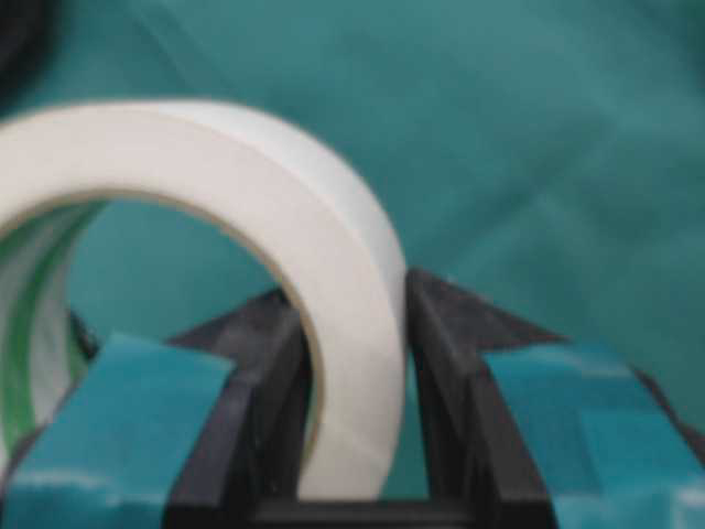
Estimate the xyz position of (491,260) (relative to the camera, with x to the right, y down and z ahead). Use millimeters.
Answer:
(75, 0, 345)

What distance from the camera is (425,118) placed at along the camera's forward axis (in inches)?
14.87

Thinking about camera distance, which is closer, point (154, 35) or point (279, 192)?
point (279, 192)

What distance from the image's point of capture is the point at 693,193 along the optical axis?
0.315m

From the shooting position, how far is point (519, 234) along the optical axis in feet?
1.131

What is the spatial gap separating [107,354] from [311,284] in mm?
41

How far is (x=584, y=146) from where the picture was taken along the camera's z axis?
0.342m

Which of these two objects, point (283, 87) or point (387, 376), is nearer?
point (387, 376)

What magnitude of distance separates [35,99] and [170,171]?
42.7 cm

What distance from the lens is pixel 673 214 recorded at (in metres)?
0.316

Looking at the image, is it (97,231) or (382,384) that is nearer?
(382,384)

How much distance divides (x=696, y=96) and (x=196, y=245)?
0.278 meters

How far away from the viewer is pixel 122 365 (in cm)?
8.4

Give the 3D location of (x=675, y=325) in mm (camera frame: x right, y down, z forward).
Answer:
(147, 29, 305)

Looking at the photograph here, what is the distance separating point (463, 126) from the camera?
0.368m

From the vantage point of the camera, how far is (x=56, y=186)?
0.379 feet

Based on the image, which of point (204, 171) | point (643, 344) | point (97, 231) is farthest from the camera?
point (97, 231)

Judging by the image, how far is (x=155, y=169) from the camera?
113mm

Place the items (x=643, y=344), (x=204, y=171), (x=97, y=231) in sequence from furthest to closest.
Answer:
(x=97, y=231)
(x=643, y=344)
(x=204, y=171)

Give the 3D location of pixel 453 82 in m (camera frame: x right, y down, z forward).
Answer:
(0.061, -0.095, 0.375)

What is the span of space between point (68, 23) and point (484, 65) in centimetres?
29.7

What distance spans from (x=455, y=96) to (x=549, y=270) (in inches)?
4.21

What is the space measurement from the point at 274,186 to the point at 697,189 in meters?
0.266
